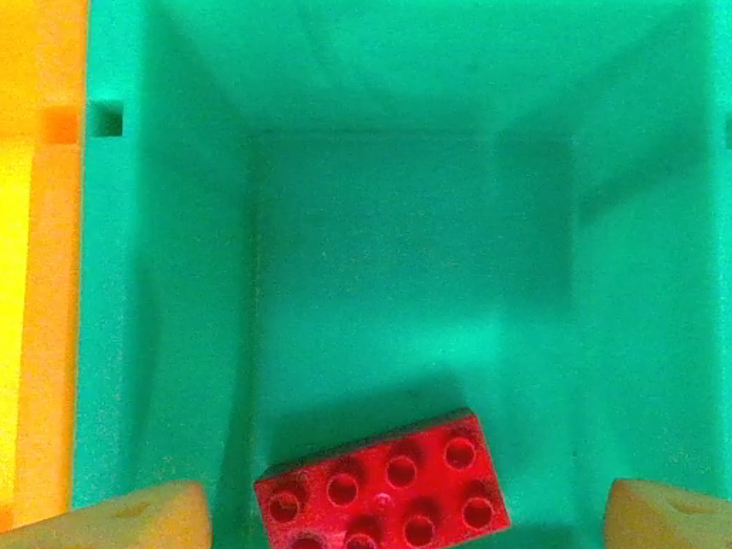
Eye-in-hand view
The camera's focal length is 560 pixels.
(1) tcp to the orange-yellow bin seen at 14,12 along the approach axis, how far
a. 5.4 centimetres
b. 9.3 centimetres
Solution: a. 5.4 centimetres
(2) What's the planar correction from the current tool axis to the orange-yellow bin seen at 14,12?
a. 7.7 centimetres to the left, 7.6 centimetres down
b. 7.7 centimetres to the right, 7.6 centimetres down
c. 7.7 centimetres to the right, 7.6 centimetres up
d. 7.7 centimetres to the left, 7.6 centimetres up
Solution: d. 7.7 centimetres to the left, 7.6 centimetres up
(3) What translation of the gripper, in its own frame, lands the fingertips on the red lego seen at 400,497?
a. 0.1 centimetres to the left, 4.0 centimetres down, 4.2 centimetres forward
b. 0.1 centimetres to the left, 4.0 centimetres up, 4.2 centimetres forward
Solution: a. 0.1 centimetres to the left, 4.0 centimetres down, 4.2 centimetres forward
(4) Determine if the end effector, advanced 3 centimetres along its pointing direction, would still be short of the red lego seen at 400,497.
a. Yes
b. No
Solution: a. Yes
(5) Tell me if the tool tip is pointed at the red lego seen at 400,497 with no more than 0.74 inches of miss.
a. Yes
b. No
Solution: b. No
